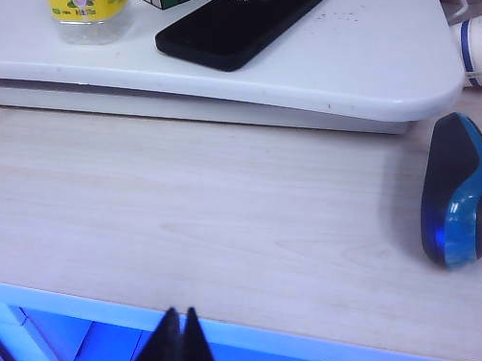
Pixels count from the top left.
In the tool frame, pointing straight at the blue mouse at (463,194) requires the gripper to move down.
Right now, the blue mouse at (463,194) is 178 millimeters from the gripper tips.
